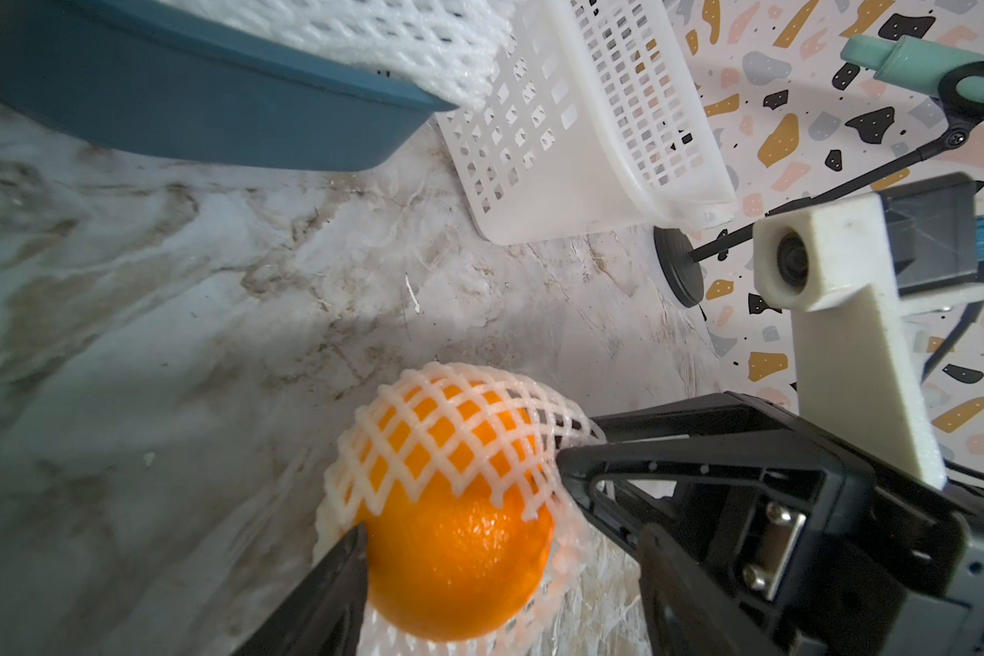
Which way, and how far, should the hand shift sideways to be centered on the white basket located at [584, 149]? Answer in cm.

Probably 3.1 cm right.

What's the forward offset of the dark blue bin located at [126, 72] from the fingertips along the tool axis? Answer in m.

I'd say 0.041 m.

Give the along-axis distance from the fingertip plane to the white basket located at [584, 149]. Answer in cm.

9.4 cm ahead.

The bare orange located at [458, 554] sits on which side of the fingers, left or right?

From what I can see, left.

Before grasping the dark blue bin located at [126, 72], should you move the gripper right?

no

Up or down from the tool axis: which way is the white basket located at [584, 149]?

It's up.

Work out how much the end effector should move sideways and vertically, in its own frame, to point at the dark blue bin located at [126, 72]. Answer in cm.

Shift 8.6 cm left and 9.9 cm up.

